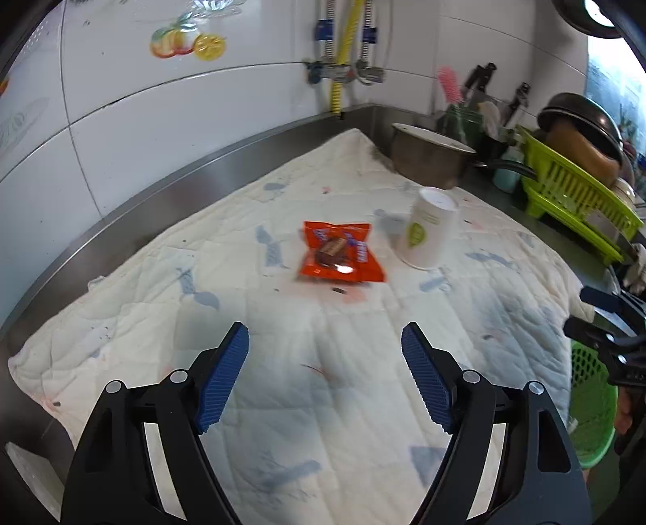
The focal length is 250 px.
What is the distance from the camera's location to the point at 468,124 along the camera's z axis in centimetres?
49.9

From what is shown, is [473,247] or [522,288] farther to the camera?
[473,247]

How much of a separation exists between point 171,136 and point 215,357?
0.253m

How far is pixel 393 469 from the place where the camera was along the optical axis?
139 millimetres

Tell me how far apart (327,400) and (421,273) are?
0.610ft

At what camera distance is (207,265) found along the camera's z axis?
0.277 meters

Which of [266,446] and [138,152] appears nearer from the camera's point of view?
[266,446]

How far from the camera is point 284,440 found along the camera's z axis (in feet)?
0.517

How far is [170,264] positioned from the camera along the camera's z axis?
9.31 inches

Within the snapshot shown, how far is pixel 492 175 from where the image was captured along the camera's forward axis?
0.536 meters

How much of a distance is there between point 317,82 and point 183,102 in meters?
0.261

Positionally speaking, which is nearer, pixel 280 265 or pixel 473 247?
pixel 280 265

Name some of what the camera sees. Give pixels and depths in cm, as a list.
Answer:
- paper cup (430, 230): 25.9 cm
- quilted cloth (283, 404): 18.0 cm
- orange wrapper (341, 253): 26.1 cm

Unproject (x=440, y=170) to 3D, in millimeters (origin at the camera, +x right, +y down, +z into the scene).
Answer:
(223, -175, 425)

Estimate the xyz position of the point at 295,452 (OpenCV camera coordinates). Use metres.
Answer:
(-0.023, 0.148, 0.151)

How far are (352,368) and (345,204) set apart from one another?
0.861ft

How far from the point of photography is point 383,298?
0.858 ft

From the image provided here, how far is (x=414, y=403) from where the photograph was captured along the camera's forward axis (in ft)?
0.594
